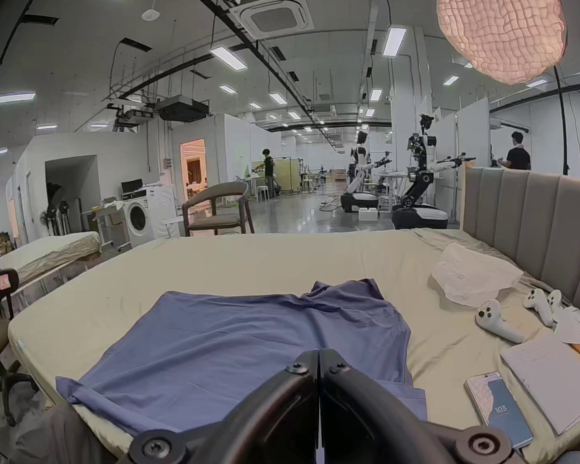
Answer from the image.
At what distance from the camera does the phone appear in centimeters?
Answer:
~17 centimetres.
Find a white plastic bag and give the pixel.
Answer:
(472, 275)
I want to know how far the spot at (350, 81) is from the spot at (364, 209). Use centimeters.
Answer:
~624 centimetres.
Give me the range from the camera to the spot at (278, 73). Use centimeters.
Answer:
~591 centimetres.
